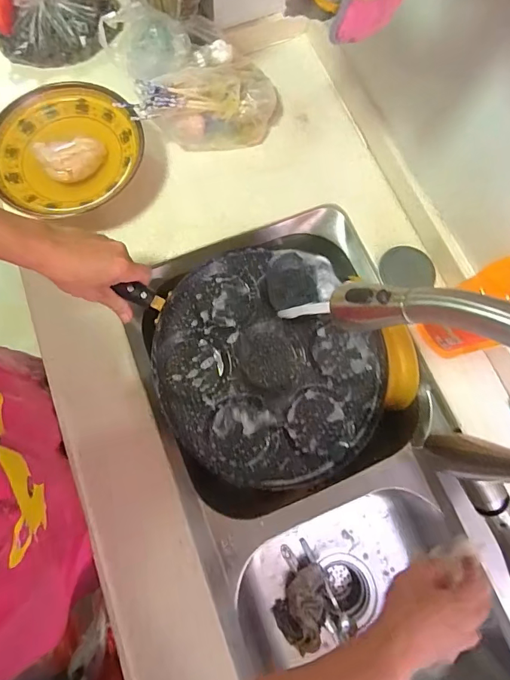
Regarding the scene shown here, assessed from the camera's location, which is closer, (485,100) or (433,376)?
(485,100)

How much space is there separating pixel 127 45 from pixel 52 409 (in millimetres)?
544

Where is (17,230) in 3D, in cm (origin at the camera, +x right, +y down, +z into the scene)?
(-24.7, -11.5, 40.7)

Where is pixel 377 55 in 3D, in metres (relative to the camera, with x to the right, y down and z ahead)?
(0.193, -0.452, 0.610)

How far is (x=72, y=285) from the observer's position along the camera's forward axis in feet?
1.450

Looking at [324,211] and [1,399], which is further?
[324,211]

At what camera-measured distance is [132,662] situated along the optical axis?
1.766 feet

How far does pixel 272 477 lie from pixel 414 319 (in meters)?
0.295

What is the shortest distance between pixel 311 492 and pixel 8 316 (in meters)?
1.530

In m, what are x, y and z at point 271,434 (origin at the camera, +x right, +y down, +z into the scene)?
(0.019, 0.113, 0.552)

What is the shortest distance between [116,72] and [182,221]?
33.1 centimetres

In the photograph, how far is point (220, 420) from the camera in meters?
0.548

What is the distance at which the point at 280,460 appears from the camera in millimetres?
547

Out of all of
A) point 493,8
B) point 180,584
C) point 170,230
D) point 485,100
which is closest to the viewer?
point 493,8

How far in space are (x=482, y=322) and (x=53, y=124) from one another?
663mm

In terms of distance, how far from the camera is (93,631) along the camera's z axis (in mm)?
906

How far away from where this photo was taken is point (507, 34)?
42.2 cm

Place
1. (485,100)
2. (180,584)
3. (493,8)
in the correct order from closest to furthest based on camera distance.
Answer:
(493,8)
(485,100)
(180,584)

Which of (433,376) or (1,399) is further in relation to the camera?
(433,376)

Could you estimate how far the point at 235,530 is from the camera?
0.621m

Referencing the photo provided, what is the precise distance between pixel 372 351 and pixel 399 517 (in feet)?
1.175

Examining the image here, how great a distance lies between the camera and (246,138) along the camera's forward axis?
667mm

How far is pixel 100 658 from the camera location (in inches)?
34.31
